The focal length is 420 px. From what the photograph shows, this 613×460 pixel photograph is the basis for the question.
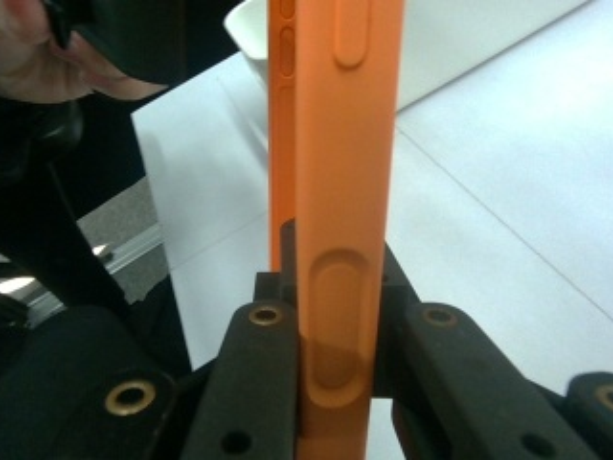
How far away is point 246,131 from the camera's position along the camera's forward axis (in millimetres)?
375

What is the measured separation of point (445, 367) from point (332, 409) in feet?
0.07

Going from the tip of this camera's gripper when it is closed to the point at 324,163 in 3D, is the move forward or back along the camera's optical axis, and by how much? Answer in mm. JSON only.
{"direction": "back", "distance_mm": 51}

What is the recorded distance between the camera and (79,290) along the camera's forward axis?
0.47m

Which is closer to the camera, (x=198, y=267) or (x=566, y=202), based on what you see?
(x=566, y=202)

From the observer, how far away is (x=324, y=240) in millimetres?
66

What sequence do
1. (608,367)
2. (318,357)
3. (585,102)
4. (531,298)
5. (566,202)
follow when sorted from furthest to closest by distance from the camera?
(585,102) > (566,202) > (531,298) > (608,367) > (318,357)

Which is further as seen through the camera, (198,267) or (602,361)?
(198,267)

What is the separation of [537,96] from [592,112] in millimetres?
34

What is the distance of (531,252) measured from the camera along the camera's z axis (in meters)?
0.22

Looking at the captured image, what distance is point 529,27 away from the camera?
1.007 ft

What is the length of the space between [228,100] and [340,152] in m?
0.38

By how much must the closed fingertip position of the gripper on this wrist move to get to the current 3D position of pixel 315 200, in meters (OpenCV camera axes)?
(-0.002, -0.011, -0.049)

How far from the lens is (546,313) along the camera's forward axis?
20.4 centimetres

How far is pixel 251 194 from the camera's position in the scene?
324mm

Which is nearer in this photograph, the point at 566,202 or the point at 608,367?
the point at 608,367

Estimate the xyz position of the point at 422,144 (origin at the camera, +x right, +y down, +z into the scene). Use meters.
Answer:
(0.080, -0.059, 0.294)

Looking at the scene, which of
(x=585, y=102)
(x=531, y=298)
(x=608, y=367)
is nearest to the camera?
(x=608, y=367)

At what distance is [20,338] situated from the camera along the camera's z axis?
31.6 centimetres

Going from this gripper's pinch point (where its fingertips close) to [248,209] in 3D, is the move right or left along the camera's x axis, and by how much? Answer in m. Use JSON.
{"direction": "left", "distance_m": 0.048}

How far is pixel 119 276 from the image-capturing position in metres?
1.29

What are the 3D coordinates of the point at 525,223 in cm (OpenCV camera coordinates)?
(12.1, -0.4, 23.5)

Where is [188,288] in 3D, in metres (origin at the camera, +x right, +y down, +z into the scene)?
(-0.083, 0.041, 0.290)

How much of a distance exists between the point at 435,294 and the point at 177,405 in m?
0.19

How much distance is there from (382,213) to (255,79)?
38.9cm

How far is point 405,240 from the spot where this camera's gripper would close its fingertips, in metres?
0.15

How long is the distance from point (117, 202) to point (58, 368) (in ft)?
4.49
